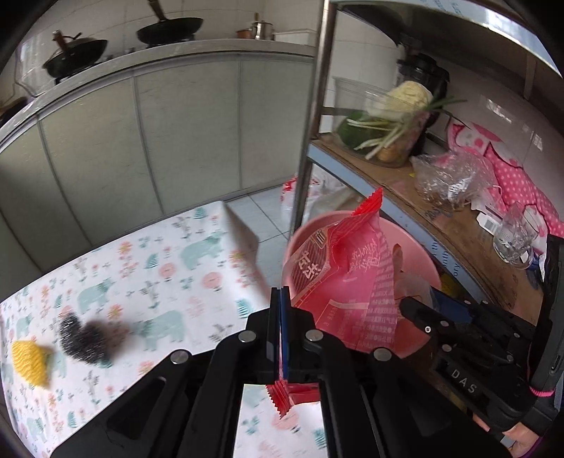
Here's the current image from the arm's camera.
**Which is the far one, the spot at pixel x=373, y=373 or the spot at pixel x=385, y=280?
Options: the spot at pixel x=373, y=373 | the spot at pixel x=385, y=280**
the spot at pixel x=385, y=280

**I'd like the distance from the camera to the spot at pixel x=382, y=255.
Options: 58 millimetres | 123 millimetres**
123 millimetres

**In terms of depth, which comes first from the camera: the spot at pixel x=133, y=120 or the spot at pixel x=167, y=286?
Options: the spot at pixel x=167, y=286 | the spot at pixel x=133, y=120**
the spot at pixel x=167, y=286

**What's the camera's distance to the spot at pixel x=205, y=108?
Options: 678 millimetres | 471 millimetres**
678 millimetres

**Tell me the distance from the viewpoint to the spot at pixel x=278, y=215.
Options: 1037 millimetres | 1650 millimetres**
1037 millimetres

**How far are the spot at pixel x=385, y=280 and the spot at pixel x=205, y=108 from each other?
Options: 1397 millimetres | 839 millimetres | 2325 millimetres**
839 millimetres

